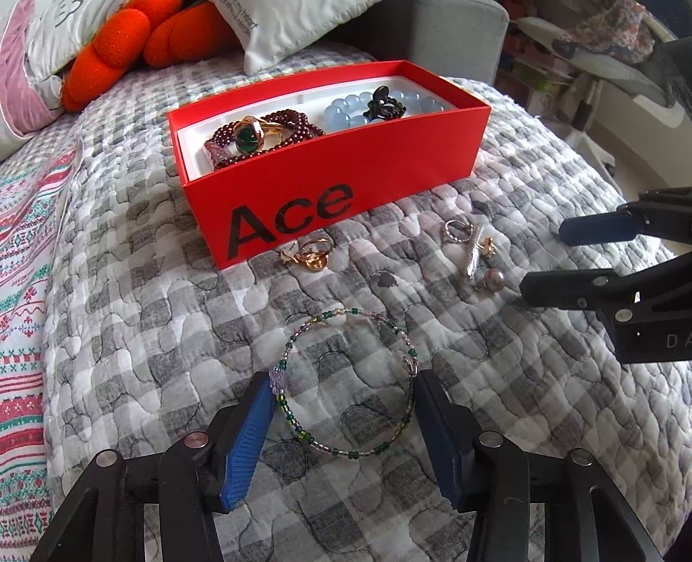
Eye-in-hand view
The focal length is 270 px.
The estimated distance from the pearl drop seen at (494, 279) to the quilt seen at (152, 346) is 17 centimetres.
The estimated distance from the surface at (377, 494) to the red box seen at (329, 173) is 14 centimetres.
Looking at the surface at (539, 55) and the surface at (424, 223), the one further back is the surface at (539, 55).
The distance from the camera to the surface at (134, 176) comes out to 20 centimetres.
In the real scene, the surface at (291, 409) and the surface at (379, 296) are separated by 7 centimetres, point to point.
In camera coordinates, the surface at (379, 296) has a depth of 15 centimetres.
